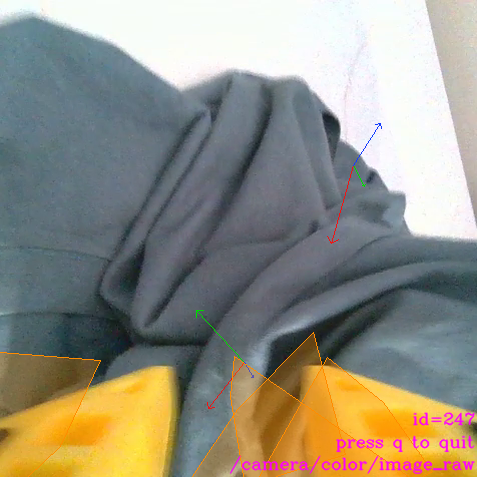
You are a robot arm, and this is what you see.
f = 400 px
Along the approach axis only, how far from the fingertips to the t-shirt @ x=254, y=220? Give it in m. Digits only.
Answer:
0.093
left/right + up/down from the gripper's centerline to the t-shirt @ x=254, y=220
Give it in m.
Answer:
0.007 to the right; 0.003 up
